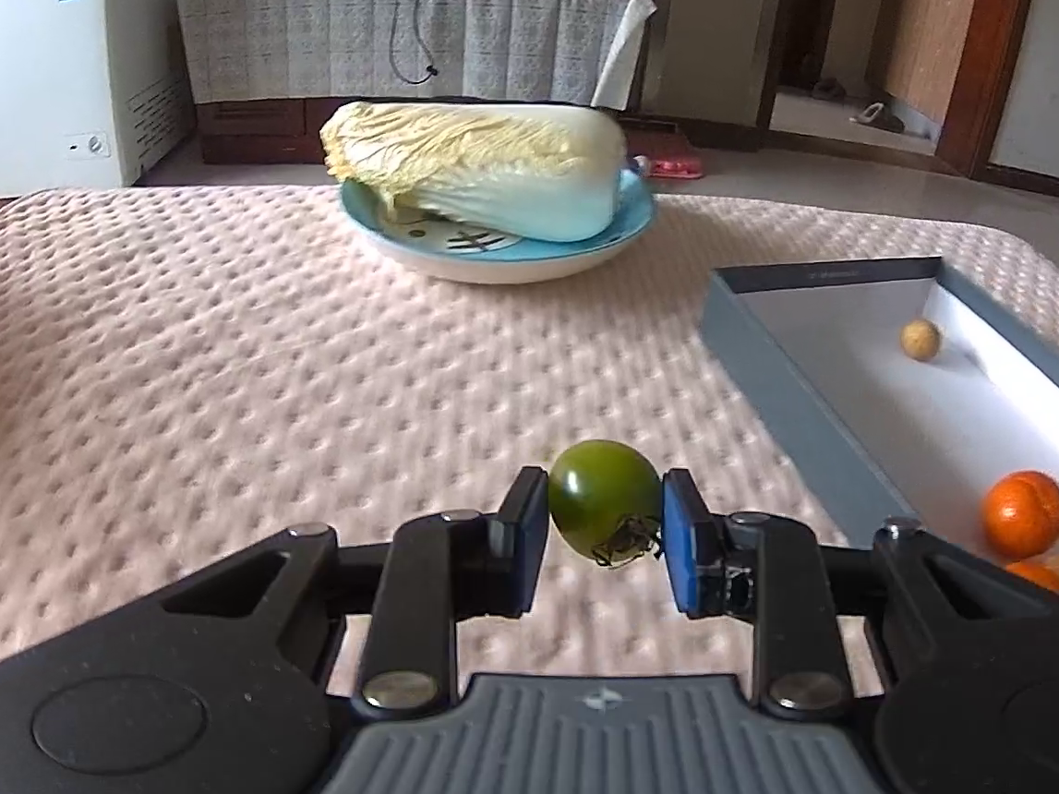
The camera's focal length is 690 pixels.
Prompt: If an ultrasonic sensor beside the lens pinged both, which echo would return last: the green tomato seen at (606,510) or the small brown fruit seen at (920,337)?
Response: the small brown fruit

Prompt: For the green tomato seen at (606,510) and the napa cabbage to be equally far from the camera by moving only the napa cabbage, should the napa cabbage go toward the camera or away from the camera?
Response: toward the camera

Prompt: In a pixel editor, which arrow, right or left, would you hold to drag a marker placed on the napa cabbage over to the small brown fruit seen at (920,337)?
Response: right

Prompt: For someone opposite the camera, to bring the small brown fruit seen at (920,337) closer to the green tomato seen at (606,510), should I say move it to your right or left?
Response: right

